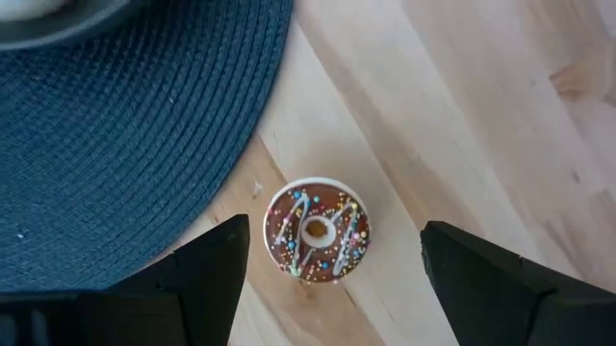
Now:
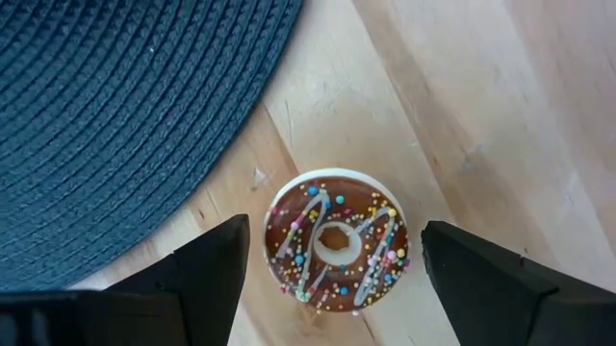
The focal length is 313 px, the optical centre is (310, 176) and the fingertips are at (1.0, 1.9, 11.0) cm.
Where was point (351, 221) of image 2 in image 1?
[326, 214]
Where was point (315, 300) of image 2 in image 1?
[305, 274]
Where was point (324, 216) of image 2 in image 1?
[307, 212]
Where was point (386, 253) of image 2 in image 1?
[353, 235]
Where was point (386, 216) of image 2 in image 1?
[350, 208]
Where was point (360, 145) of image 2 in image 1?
[331, 159]
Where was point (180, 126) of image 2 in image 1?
[196, 155]
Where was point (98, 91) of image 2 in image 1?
[133, 134]
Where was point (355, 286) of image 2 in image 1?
[333, 261]
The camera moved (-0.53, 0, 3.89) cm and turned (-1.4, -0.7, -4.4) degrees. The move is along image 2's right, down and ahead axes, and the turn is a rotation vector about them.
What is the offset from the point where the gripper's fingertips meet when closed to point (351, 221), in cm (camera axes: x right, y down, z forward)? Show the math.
Match in image 1: (326, 214)
Lens distortion: small
Corrected for the turn = (326, 214) rotated by (1.4, 0.7, 4.4) degrees = (327, 208)
Parallax in x = 327 − 351 = -24 px
Pixels from centre = 327 − 310 = 17 px
Depth = (focal length × move right − pixels from centre × move ahead) ÷ parallax = (313 × (-0.53) − 17 × 3.89) ÷ (-24) = (-165.89 − 66.13) ÷ (-24) = -232.02 ÷ (-24) = 9.7 cm
Right of the camera = (x − centre x) × depth ÷ focal length = (351 − 310) × 9.7 ÷ 313 = 1.3 cm
Down from the camera = (y − centre y) × depth ÷ focal length = (221 − 176) × 9.7 ÷ 313 = 1.4 cm
From the fingertips = (right, down, depth) − fingertips = (1.3, 1.4, 9.7) − (1.0, 1.9, 11.0) = (0.3, -0.5, -1.3) cm
Between the fingers? yes
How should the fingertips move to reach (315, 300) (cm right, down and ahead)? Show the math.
Match in image 1: (305, 274)
Lens distortion: small
Corrected for the turn = (305, 274) rotated by (1.4, 0.7, 4.4) degrees = (302, 265)
Parallax in y = 265 − 300 = -35 px
Pixels from centre = 265 − 176 = 89 px
Depth = (focal length × move down − pixels from centre × move ahead) ÷ parallax = (313 × 0 − 89 × 3.89) ÷ (-35) = (0 − 346.21) ÷ (-35) = -346.21 ÷ (-35) = 9.9 cm
Right of the camera = (x − centre x) × depth ÷ focal length = (315 − 310) × 9.9 ÷ 313 = 0.2 cm
Down from the camera = (y − centre y) × depth ÷ focal length = (300 − 176) × 9.9 ÷ 313 = 3.9 cm
From the fingertips = (right, down, depth) − fingertips = (0.2, 3.9, 9.9) − (1.0, 1.9, 11.0) = (-0.8, 2.0, -1.1) cm
Between the fingers? maybe
